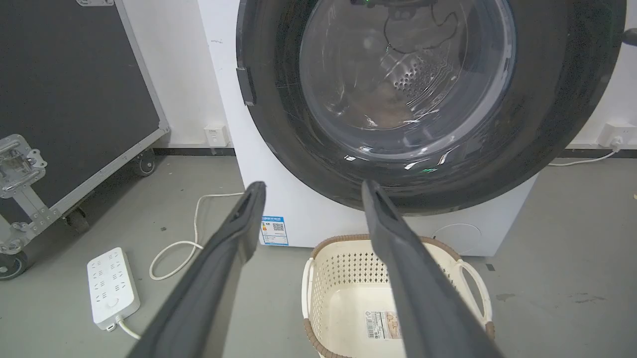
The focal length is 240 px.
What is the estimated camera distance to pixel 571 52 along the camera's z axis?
0.300 metres

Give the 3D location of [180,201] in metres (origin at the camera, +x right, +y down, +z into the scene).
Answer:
(-0.529, 0.108, 0.933)

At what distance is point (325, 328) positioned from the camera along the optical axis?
20.17 inches

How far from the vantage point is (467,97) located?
1.351 ft

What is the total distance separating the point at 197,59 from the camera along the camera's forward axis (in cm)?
97.5

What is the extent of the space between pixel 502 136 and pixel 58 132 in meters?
1.106

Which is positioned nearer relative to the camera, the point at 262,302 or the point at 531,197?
the point at 262,302

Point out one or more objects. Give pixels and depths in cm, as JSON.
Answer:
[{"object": "door", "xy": [422, 99], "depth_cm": 44.6}]

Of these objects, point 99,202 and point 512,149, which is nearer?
point 512,149

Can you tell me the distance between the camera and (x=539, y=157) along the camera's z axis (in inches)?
14.69

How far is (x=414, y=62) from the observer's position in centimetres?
41.5

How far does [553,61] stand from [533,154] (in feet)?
0.455

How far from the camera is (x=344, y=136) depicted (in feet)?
1.607

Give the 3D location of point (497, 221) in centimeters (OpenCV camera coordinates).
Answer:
(40.3, 10.7, 53.7)

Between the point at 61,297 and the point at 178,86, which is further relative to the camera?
the point at 178,86

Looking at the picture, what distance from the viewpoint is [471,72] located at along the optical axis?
0.397 meters

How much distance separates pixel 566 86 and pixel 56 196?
46.77 inches

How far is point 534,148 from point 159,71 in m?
1.271
